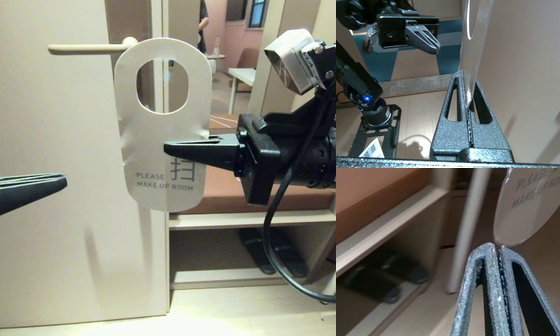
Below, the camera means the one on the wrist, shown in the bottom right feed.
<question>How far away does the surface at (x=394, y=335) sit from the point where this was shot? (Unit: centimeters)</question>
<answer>Around 115.3 centimeters.</answer>
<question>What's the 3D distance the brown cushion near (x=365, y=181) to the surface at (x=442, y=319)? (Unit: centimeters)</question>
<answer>Around 59.0 centimeters.</answer>
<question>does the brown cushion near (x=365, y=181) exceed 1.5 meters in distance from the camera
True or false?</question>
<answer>False.</answer>
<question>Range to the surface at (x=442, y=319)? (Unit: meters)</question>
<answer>Around 1.243 meters.</answer>
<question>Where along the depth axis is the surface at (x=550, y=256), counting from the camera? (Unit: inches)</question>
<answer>Around 63.1 inches.</answer>
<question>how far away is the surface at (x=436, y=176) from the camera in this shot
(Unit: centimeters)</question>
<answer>Around 105.5 centimeters.</answer>
